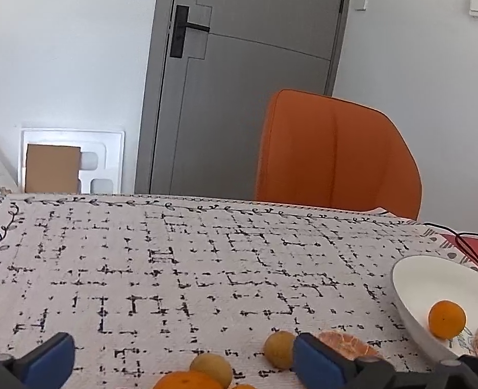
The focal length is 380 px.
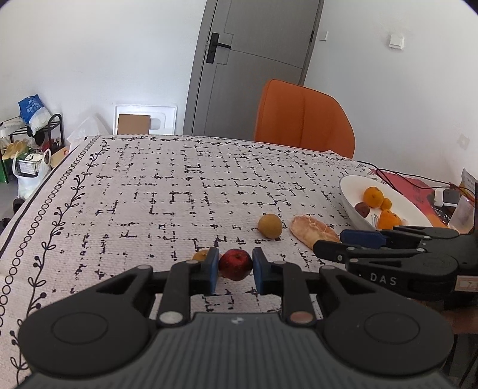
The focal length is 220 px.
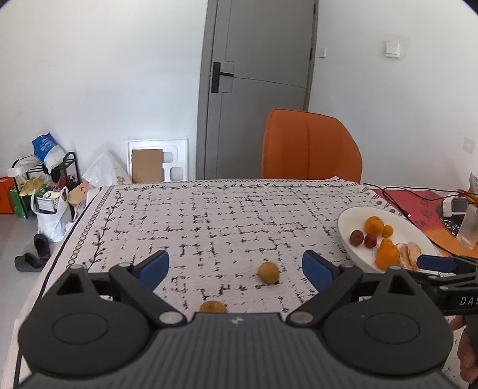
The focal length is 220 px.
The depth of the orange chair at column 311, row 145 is 834 mm.
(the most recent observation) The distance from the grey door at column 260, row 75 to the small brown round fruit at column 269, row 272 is 1600 mm.
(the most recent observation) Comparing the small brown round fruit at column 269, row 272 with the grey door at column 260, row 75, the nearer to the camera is the small brown round fruit.
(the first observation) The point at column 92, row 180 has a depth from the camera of 1610 mm.
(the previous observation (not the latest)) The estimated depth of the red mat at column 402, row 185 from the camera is 543 mm.
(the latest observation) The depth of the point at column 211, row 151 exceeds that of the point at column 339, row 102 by 388 mm.
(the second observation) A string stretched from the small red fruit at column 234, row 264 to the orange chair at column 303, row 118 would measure 803 mm.
